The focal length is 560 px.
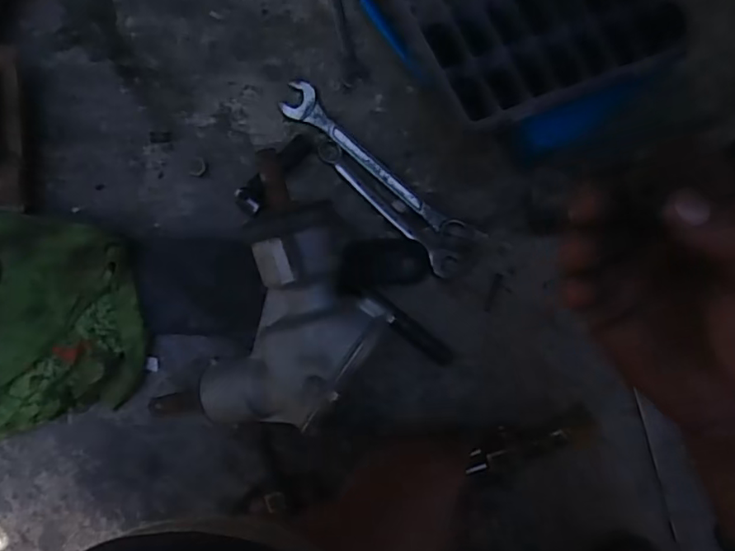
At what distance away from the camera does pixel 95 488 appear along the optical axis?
488 millimetres

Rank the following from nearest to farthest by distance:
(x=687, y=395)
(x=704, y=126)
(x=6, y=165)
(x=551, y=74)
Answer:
(x=687, y=395) < (x=551, y=74) < (x=6, y=165) < (x=704, y=126)

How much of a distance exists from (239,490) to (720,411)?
1.302 feet

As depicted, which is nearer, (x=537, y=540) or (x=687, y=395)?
(x=687, y=395)

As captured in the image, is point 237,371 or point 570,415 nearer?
point 237,371

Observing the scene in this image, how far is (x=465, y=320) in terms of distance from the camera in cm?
50.3

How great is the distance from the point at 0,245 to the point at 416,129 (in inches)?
14.31

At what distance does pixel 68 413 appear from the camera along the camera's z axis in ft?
1.590

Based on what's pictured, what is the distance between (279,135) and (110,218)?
0.168 m

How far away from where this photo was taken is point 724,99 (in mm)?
527

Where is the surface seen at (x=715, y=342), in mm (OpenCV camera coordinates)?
(133, 26, 214)

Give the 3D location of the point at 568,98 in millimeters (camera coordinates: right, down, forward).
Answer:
(147, -129, 410)

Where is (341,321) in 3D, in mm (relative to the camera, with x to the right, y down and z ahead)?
(-17, 31, 381)

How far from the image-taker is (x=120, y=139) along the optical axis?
1.649 feet

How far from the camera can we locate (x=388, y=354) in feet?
1.648

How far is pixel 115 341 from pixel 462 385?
302mm

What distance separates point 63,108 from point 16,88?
41 mm

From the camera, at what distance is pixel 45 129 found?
49.8 cm

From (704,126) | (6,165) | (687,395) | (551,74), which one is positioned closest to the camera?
(687,395)

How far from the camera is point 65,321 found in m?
0.481

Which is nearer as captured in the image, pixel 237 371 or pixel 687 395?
pixel 687 395

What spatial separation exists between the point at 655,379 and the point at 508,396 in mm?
269

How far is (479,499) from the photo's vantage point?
1.673 feet
